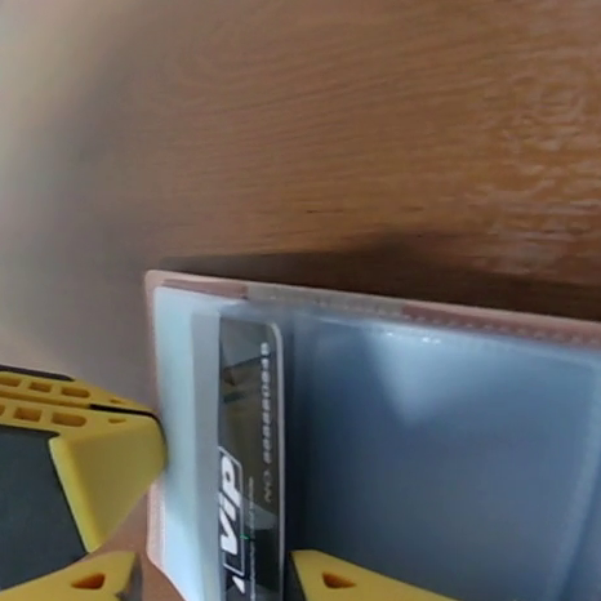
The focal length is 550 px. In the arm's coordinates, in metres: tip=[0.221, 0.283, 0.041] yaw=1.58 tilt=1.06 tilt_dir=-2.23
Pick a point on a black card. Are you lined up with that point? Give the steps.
Black card: pixel (252, 544)
Where the gripper would land if it went straight down: (343, 525)
Gap right in the image ≈ -0.010 m
Gap up in the image ≈ -0.003 m
Image right, in the arm's axes = (cos(yaw), sin(yaw)) = (cos(1.58), sin(1.58)) = (-0.009, 1.000)
Image up, in the arm's axes = (-sin(yaw), cos(yaw)) = (-1.000, -0.009)
Move = gap right × image right + gap up × image up = -0.010 × (-0.009, 1.000) + (-0.003) × (-1.000, -0.009) = (0.003, -0.010) m
New position = tip + move = (0.221, 0.283) + (0.003, -0.010) = (0.224, 0.273) m
Length of the move = √(0.003² + (-0.010)²) = 0.010 m
Lined up (within 0.02 m)? 0.010 < 0.02, so yes
